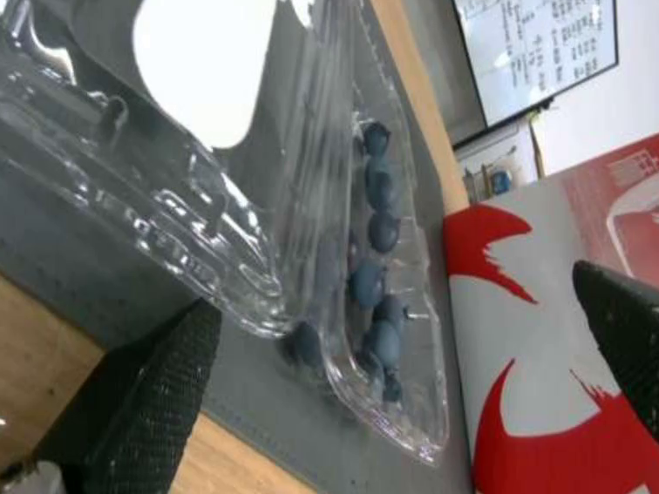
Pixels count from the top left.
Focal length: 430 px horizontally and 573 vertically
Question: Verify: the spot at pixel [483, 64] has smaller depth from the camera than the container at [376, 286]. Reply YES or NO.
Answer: NO

